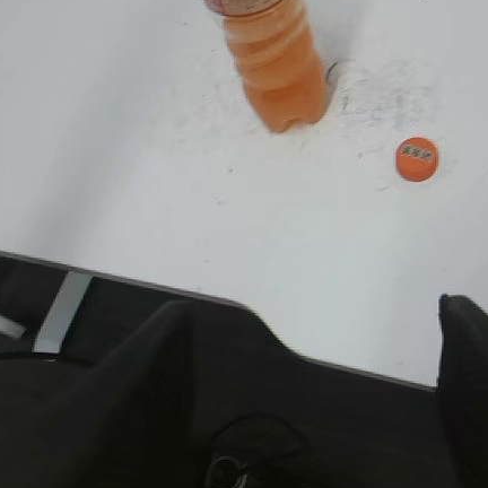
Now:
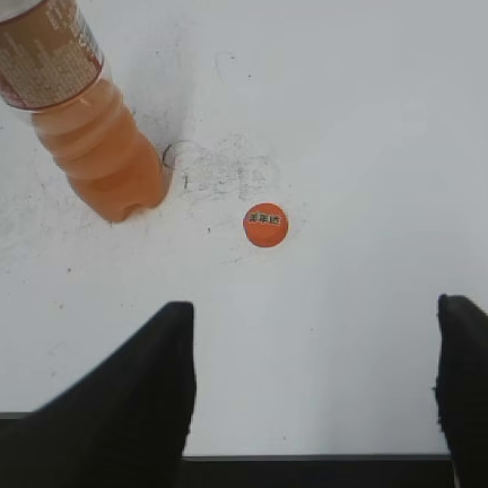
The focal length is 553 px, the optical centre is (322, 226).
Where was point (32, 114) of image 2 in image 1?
[225, 19]
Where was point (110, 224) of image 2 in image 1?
[271, 133]
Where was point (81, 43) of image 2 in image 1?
out of view
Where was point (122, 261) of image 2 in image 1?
[278, 170]
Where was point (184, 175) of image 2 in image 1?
[345, 96]
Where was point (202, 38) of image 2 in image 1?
out of view
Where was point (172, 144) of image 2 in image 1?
[338, 62]
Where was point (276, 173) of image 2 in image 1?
[435, 108]
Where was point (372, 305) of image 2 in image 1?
out of view
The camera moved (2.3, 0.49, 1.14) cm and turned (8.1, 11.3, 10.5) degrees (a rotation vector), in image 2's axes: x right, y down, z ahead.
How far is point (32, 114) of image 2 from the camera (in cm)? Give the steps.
In image 1: (225, 19)
Lens distortion: small
With the camera's turn undone = (225, 19) rotated by (-8.1, -11.3, -10.5) degrees = (83, 126)
Disparity in x = 83 - 32 = 51 px
Pixels from centre = 83 - 322 = -239 px
Depth = (focal length * move right - pixels from centre * move ahead) / disparity = (553 * 2.3 - (-239) * 1.14) / 51 = (1271.9 - (-272.46)) / 51 = 1544.36 / 51 = 30.3 cm
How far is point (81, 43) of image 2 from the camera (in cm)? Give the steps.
In image 1: out of view, so can't triangulate
Depth by eye ~ 28.8 cm
